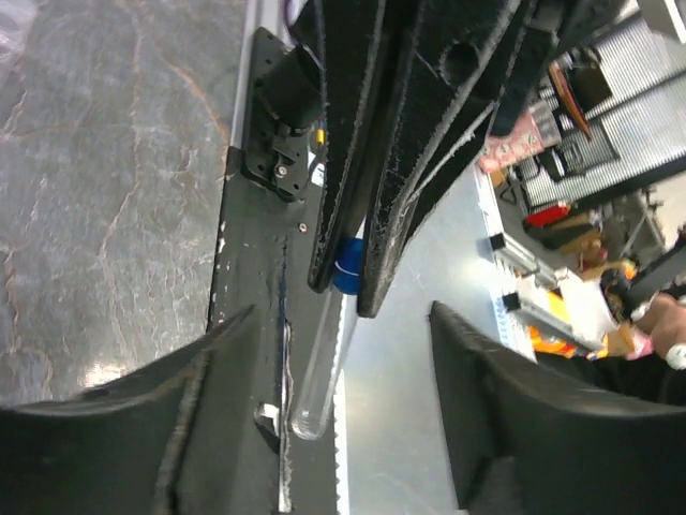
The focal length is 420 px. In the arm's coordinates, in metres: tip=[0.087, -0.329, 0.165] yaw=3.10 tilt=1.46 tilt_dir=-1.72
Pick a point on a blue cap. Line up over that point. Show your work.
Blue cap: at (348, 263)
Spot straight below the gripper: (344, 311)
Error right in the image ≈ -0.018 m
Error up in the image ≈ 0.004 m
Image right, in the arm's axes = (cos(yaw), sin(yaw)) = (cos(3.10), sin(3.10)) = (-0.999, 0.042)
Image up, in the arm's axes = (-sin(yaw), cos(yaw)) = (-0.042, -0.999)
Move = error right × image right + error up × image up = -0.018 × (-0.999, 0.042) + 0.004 × (-0.042, -0.999) = (0.018, -0.005) m
New position = tip + move = (0.087, -0.329) + (0.018, -0.005) = (0.105, -0.334) m
Length of the move = √(0.018² + (-0.005)²) = 0.019 m
Lined up before the move (within 0.02 m)? 0.019 < 0.02, so yes
